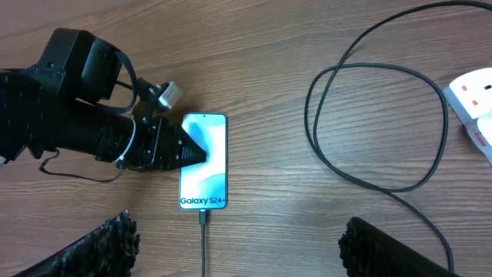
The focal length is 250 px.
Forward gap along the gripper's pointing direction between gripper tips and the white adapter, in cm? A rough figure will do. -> Approx. 25 centimetres.
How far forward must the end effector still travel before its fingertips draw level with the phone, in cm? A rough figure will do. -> Approx. 28 centimetres.
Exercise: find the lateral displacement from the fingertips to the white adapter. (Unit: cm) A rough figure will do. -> 29 centimetres to the right.
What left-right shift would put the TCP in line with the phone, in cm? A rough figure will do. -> 7 centimetres to the left.
